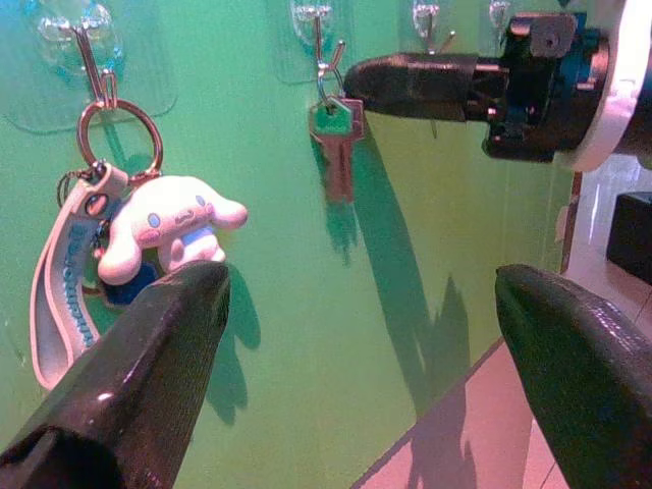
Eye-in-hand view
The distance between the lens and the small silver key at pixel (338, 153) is 20.3 centimetres.
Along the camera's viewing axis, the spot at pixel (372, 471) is 29.9 centimetres out.
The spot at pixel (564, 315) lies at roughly 7.7 centimetres from the camera.
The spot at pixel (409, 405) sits 32.0 centimetres from the camera.
